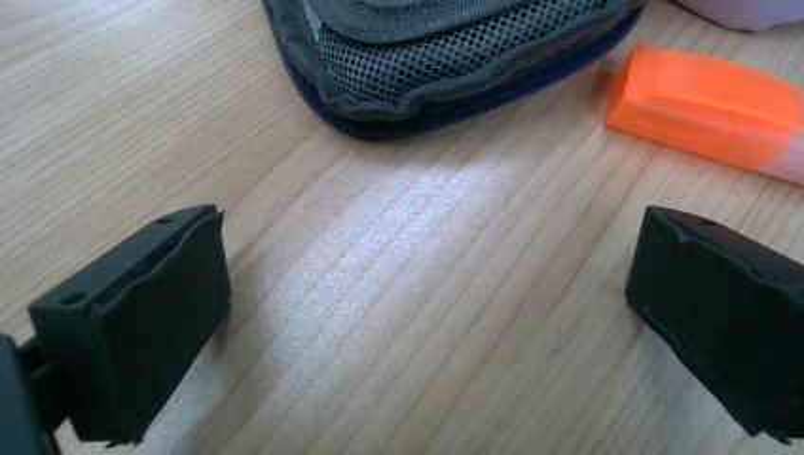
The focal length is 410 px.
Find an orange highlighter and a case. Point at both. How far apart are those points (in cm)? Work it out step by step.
Orange highlighter: at (700, 109), depth ≈ 10.2 cm
Case: at (446, 48), depth ≈ 10.2 cm
Offset across the image ≈ 6.5 cm
Depth offset = 10.2 - 10.2 = 0.0 cm
Total distance = sqrt(offset across the image^2 + depth offset^2) = sqrt(6.5^2 + 0.0^2) = 6.5 cm
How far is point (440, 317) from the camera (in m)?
0.095
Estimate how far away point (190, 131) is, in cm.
11.4
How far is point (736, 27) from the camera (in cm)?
12.9
